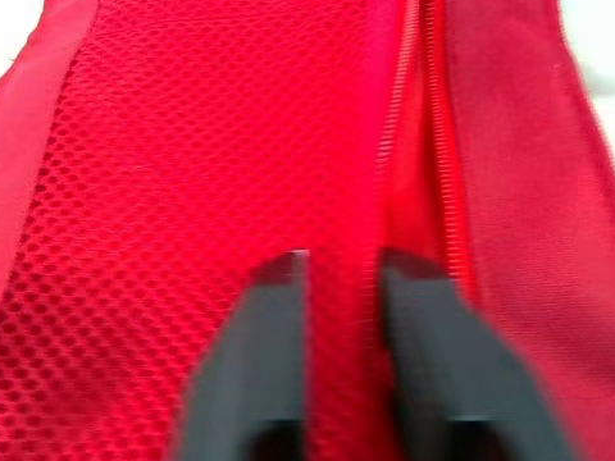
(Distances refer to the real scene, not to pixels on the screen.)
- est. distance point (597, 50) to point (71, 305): 14.8 cm
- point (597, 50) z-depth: 13.6 cm
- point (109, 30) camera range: 14.2 cm
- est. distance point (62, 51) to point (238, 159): 7.0 cm
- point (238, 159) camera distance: 11.7 cm
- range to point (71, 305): 10.5 cm
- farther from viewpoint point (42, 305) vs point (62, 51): point (62, 51)
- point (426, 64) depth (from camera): 12.4 cm
